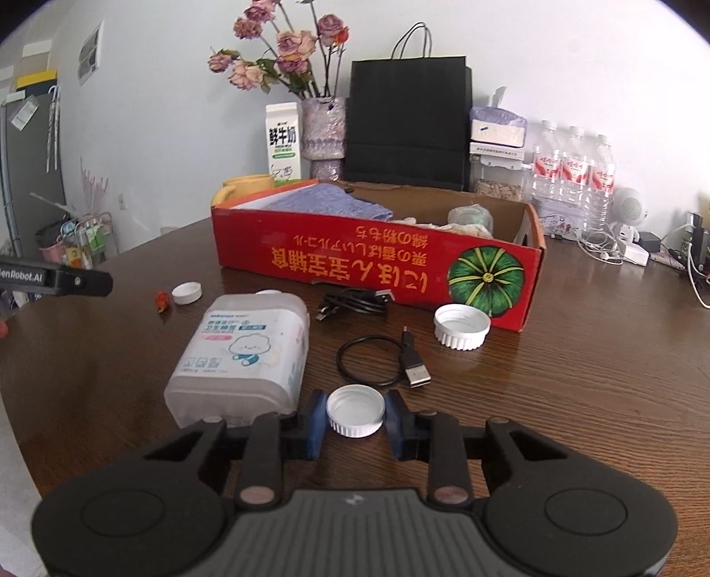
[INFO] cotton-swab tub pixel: (242, 355)
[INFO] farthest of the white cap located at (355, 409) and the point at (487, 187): point at (487, 187)
